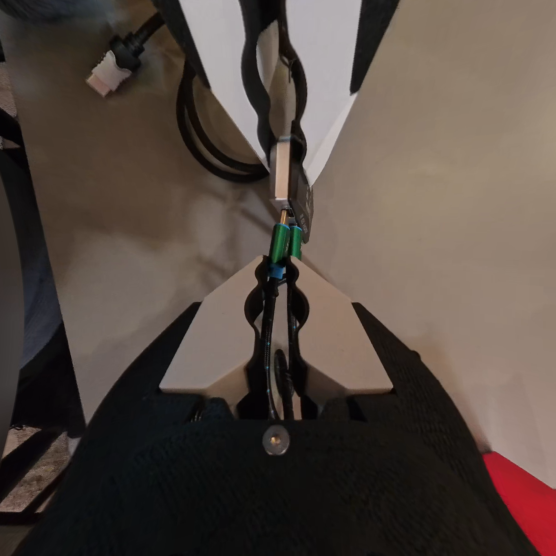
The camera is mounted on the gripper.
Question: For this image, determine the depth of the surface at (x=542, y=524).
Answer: 17.6 cm

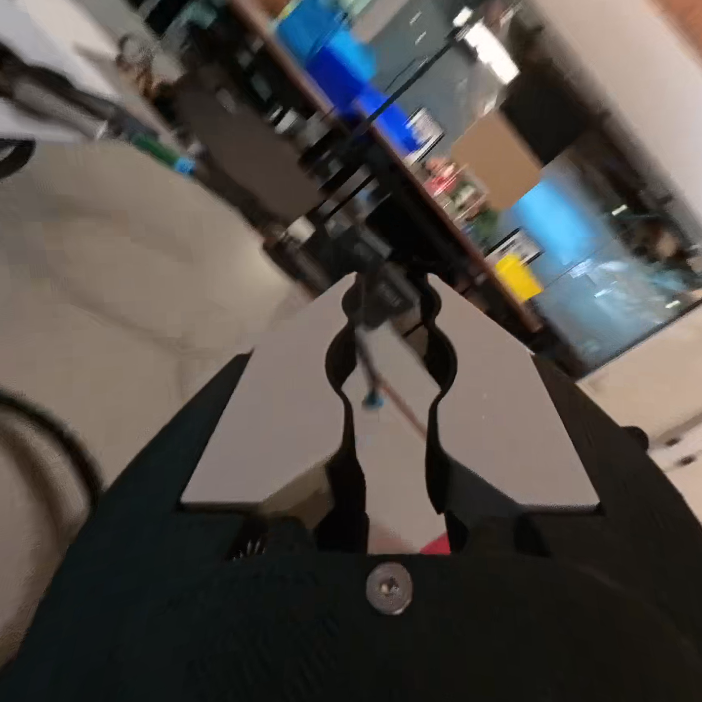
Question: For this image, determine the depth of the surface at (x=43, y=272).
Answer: 24.1 cm

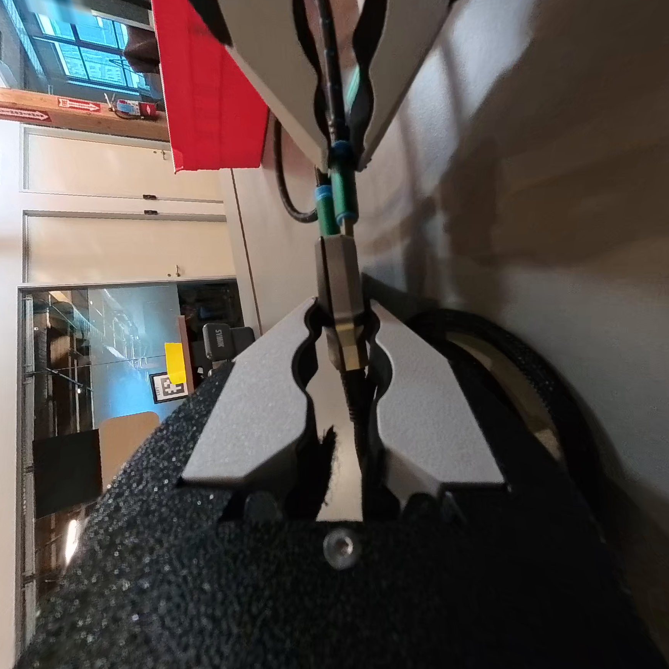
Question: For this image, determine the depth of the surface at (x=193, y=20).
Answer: 25.8 cm

